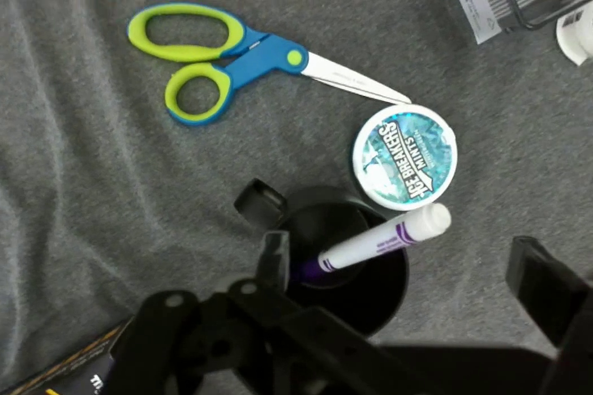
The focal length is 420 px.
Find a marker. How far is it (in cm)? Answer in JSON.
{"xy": [381, 240], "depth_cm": 20.5}
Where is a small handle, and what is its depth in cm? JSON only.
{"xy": [261, 202], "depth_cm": 23.6}
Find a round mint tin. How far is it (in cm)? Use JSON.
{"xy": [404, 158], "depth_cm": 30.6}
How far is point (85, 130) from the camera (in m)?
0.30
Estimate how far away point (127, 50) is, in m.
0.30
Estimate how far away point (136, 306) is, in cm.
32.5
